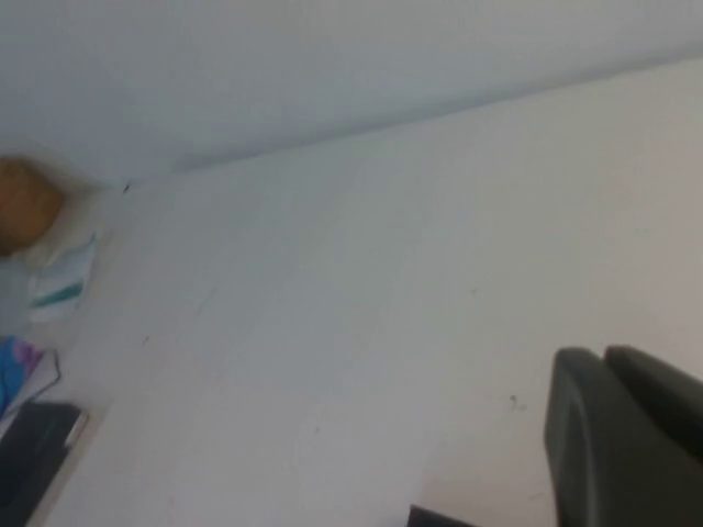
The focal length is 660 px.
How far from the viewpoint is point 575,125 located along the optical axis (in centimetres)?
65.7

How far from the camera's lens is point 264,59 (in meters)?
0.80

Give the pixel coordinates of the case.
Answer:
[439,517]

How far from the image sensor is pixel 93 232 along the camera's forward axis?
47.69 inches

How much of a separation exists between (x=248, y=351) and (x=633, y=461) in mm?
680

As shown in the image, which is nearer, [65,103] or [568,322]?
[568,322]

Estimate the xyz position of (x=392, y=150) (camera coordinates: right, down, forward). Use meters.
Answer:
(0.053, -0.156, 0.819)

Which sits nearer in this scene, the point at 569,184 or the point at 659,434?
the point at 659,434

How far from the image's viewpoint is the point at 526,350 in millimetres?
521

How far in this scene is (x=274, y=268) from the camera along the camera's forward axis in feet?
2.61

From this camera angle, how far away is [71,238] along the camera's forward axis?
1.27 meters

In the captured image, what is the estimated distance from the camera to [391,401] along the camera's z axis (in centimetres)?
56.1

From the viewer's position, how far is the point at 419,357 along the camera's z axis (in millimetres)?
577

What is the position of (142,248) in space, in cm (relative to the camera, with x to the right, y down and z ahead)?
(-32.7, -4.6, 105.6)

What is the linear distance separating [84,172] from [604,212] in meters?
0.93

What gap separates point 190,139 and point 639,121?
0.64 meters

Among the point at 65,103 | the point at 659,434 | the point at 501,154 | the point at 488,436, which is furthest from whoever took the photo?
the point at 65,103

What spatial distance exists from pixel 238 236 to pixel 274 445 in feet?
1.21
